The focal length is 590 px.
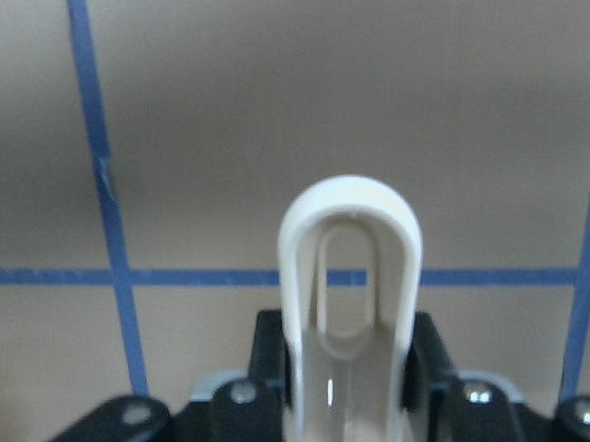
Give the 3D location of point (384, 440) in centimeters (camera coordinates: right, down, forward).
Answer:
(2.4, 6.0, 16.1)

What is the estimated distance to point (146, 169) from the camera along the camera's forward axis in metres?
0.292

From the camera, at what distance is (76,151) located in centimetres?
29.1

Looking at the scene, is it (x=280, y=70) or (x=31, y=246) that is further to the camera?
(x=31, y=246)

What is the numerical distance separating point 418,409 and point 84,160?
22.0 centimetres

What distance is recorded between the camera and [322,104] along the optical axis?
0.276 m

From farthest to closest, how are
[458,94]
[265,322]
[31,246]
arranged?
[31,246]
[458,94]
[265,322]

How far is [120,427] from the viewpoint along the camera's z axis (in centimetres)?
10.0

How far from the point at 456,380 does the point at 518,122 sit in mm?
192

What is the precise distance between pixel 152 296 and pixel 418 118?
16.9cm

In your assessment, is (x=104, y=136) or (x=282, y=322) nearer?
(x=282, y=322)

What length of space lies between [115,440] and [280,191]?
0.674ft

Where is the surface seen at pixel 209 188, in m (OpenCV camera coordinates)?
(-0.043, -0.017, 0.294)

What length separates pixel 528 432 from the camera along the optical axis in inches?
4.27

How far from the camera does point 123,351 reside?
33.4 cm

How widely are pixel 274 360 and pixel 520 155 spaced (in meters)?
0.196

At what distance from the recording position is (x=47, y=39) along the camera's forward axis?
273 millimetres

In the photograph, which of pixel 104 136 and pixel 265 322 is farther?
pixel 104 136

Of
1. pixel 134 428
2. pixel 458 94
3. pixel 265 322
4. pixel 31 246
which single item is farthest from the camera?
pixel 31 246

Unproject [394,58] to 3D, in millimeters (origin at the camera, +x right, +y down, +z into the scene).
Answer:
(45, -74, 266)

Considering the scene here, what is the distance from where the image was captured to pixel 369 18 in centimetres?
26.0

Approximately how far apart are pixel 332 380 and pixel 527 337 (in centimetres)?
19.3

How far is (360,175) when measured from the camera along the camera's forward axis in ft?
0.955
